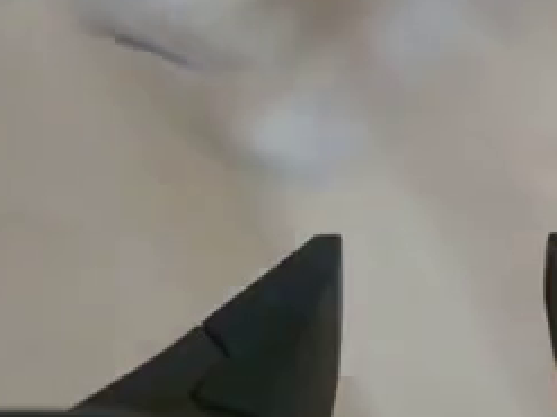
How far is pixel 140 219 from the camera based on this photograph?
286 millimetres

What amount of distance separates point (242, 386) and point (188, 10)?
274 millimetres

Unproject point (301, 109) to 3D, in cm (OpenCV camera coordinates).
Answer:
(1.0, -4.0, 29.0)

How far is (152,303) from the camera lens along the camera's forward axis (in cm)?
27.4

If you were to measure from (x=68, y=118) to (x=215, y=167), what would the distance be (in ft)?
0.222

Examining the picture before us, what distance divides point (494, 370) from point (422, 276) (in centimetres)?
4.0

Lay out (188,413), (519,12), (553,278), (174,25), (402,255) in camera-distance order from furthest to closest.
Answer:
(174,25), (519,12), (402,255), (553,278), (188,413)

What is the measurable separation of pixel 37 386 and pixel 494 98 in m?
0.197

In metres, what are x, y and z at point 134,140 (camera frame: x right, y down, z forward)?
(-0.056, -0.028, 0.299)

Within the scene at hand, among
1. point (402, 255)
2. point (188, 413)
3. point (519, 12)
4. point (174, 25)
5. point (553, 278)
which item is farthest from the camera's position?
point (174, 25)

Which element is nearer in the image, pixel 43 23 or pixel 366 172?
pixel 366 172

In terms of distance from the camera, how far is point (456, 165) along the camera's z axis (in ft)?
0.886

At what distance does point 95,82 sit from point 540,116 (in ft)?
0.598

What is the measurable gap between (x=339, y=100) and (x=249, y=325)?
0.221 meters

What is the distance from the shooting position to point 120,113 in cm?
30.4

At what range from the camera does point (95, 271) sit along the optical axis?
0.282m

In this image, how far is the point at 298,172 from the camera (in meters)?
0.281

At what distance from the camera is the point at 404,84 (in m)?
0.286

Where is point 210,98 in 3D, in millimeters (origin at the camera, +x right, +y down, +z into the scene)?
(-27, -45, 299)

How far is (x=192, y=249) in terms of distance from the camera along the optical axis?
278 mm

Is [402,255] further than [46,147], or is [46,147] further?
[46,147]

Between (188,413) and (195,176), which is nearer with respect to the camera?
(188,413)

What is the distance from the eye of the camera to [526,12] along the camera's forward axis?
28.6cm
